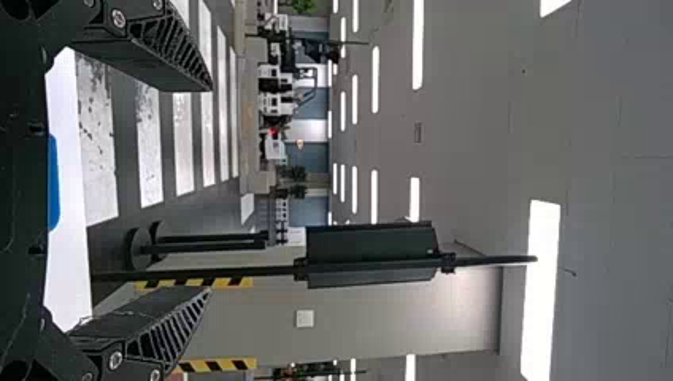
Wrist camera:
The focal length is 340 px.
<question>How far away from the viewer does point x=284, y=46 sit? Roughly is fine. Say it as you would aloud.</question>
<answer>twenty-seven feet</answer>
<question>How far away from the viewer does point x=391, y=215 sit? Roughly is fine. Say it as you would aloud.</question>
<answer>eighteen feet</answer>
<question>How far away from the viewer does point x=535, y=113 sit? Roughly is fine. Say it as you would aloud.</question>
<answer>seven feet</answer>
